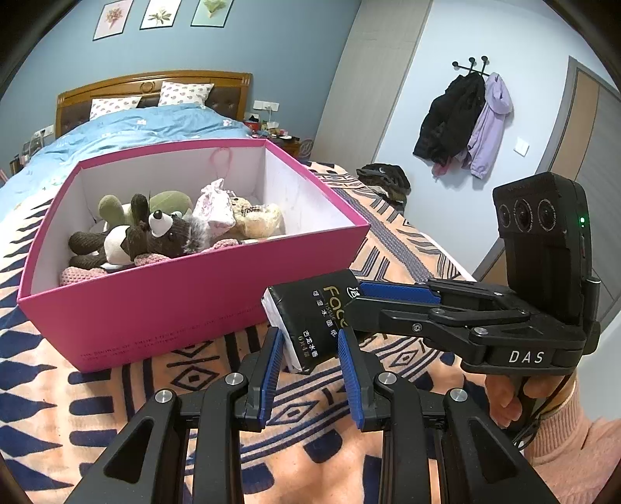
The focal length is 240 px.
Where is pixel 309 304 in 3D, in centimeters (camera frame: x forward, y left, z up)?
(13.0, 0.1, -1.7)

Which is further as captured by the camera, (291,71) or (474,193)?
(291,71)

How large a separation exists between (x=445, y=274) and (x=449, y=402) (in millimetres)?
407

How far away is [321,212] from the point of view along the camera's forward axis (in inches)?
10.56

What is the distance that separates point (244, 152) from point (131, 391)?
34.4cm

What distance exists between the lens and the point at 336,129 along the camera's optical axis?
6.656 feet

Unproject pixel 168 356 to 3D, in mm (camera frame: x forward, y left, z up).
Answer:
(177, 128, -73)

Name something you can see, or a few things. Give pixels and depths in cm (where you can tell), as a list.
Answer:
- pink box (155, 306): 13.4 cm
- black tissue pack (316, 317): 12.8 cm
- cream bear (257, 216): 27.0 cm
- pink pouch (213, 207): 25.5 cm
- blue duvet (128, 128)

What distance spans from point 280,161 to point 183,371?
11.42 inches

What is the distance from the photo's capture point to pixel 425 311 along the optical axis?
113 millimetres

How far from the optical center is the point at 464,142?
1.01 m

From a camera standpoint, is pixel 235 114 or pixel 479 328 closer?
pixel 479 328

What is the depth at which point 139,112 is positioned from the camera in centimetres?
100.3

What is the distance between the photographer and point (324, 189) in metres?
0.26

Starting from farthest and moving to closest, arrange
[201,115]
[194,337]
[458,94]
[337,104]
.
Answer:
1. [337,104]
2. [201,115]
3. [458,94]
4. [194,337]

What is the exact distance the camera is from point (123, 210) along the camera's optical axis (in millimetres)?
200

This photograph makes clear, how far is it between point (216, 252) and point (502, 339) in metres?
0.16

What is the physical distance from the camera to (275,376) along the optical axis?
0.10m
